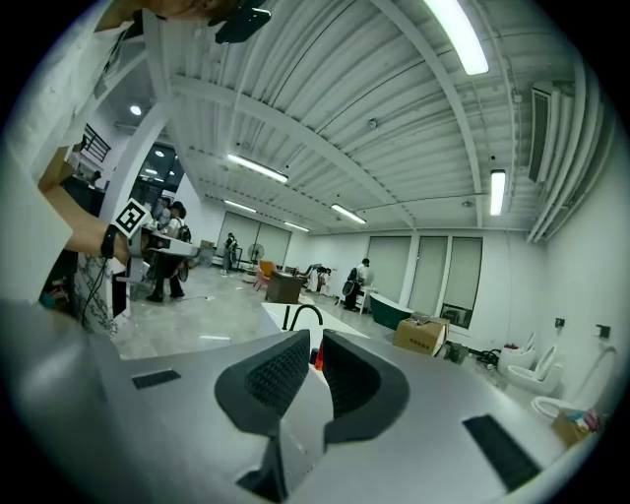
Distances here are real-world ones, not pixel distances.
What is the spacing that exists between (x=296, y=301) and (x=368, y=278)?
2.808 m

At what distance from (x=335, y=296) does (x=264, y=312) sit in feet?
14.189

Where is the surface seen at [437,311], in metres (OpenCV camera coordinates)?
(2.988, 1.371, 2.917)

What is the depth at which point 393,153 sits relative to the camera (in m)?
1.749

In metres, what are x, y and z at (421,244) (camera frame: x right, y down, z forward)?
(2.999, -0.312, 3.678)

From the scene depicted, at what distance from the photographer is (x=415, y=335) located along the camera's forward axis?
2.039m

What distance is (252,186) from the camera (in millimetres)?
3713

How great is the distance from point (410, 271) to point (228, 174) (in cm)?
545.7

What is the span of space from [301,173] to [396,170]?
179.1 cm

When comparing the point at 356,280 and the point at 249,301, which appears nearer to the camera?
the point at 249,301

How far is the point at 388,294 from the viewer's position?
4.139 meters

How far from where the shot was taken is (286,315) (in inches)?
42.56

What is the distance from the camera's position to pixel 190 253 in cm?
26.7

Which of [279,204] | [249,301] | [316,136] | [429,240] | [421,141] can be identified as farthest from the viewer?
[279,204]

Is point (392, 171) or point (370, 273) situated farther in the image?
point (370, 273)

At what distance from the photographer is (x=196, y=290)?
2.404 m

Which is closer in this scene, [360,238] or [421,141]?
[421,141]

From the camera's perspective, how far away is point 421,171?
1.883 meters

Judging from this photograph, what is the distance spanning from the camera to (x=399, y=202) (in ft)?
9.469

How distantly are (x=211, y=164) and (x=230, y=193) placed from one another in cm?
156.6

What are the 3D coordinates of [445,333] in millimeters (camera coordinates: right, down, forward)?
(2038, 1219, 1732)

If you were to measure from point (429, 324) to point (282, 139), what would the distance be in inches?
148.58

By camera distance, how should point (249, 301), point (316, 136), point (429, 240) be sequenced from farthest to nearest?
point (429, 240), point (249, 301), point (316, 136)
